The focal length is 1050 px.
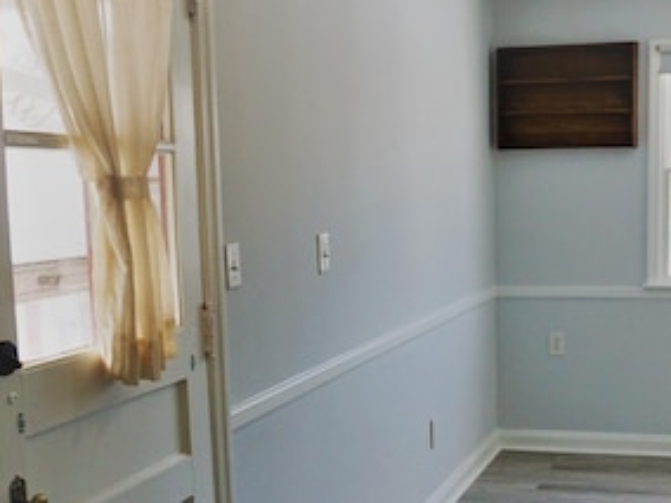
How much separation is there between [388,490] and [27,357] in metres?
2.21

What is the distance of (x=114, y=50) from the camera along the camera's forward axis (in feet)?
7.30

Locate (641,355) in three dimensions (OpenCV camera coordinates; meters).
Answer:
(1.64, 0.55, 5.47)

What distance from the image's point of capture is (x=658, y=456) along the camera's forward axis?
5.41 meters

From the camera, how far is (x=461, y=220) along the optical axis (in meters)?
5.03

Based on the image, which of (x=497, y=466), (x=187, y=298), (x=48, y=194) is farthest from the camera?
(x=497, y=466)

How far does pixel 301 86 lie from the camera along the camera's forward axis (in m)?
3.20

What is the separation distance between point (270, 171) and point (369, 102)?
924 mm

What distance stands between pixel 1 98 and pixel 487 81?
12.7ft

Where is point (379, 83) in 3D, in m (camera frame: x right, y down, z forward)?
(0.17, -0.61, 3.91)

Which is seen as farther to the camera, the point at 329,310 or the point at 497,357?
the point at 497,357

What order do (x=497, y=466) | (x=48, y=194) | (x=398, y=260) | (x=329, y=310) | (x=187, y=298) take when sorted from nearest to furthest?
(x=48, y=194) < (x=187, y=298) < (x=329, y=310) < (x=398, y=260) < (x=497, y=466)

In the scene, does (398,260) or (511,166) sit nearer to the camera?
(398,260)

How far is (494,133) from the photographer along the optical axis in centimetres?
559

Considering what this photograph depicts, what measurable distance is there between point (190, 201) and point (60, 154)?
47 centimetres

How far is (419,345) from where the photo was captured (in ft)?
14.3

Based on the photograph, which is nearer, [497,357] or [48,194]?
[48,194]

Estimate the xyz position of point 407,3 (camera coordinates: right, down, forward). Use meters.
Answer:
(0.29, -0.98, 4.23)

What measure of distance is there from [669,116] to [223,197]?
11.2 feet

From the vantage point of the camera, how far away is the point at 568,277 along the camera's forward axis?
5.58 metres

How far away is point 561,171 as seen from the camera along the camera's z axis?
5.56 m

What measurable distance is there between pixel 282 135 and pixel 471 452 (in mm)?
2645

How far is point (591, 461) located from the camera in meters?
5.39
